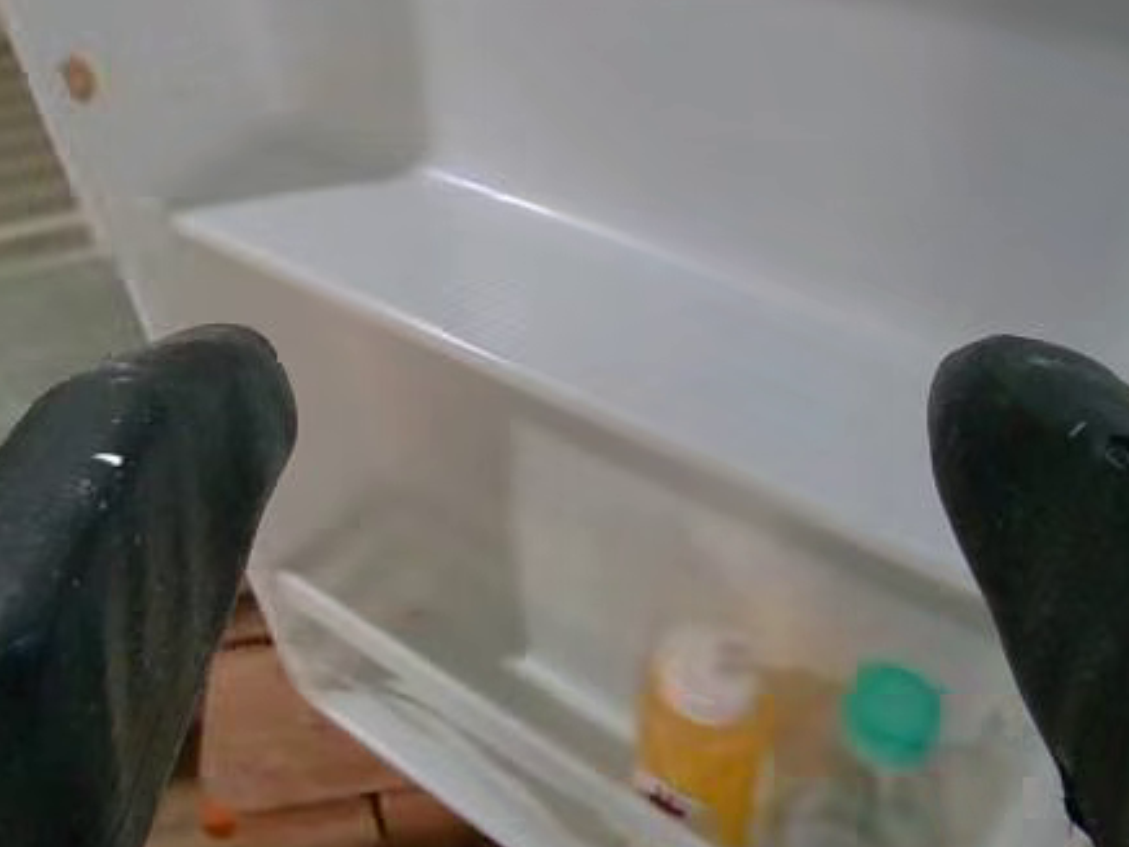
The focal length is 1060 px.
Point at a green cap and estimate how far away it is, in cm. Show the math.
Location: (892, 708)
Edge pixels: (848, 697), (935, 737)
Size in the image = sqrt((935 - 848)^2 + (737 - 697)^2) = 96 px
True size ≈ 3.2 cm
Distance from the camera = focal length * true size / size in the image = 1060 * 3.2 / 96 = 35.3 cm
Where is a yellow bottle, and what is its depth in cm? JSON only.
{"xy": [708, 698], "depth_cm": 43.0}
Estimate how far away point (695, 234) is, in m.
0.35
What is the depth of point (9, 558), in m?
0.06
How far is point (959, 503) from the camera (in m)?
0.10
